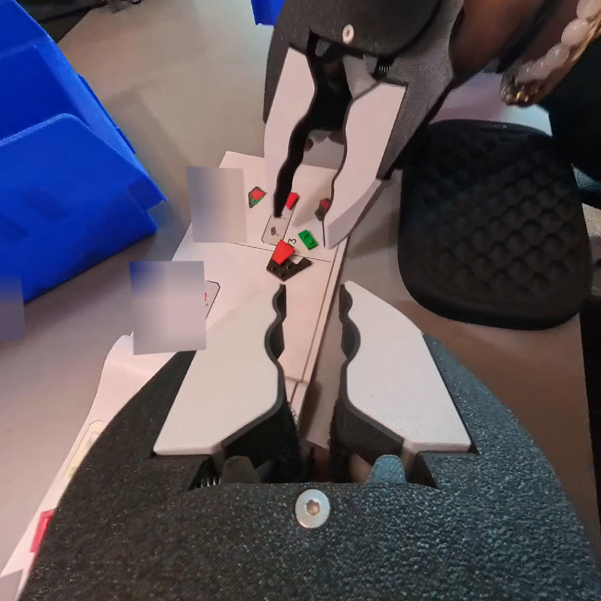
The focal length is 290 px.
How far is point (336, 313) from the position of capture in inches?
7.98

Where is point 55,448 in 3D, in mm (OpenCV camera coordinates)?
(-146, 89, 181)

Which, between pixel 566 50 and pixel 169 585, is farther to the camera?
pixel 566 50

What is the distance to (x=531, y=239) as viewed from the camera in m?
0.193

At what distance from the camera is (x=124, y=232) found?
22.3 cm

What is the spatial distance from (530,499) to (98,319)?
0.812 ft

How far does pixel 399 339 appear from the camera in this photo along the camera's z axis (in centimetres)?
9.0

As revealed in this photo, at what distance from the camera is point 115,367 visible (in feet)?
0.618

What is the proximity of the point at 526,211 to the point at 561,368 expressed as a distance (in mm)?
109

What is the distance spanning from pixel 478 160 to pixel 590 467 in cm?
21.5

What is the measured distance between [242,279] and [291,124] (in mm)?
105

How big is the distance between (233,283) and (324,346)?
0.081 m

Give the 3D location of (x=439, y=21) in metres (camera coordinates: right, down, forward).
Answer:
(0.059, -0.119, 0.124)

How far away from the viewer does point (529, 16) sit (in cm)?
15.0

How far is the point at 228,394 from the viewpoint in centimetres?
7.6

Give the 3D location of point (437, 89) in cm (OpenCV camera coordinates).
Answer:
(6.2, -9.5, 13.1)

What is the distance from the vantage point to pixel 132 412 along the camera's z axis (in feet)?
0.239

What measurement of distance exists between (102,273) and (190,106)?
0.196 metres

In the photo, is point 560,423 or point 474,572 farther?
point 560,423

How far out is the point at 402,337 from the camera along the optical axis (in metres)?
0.091
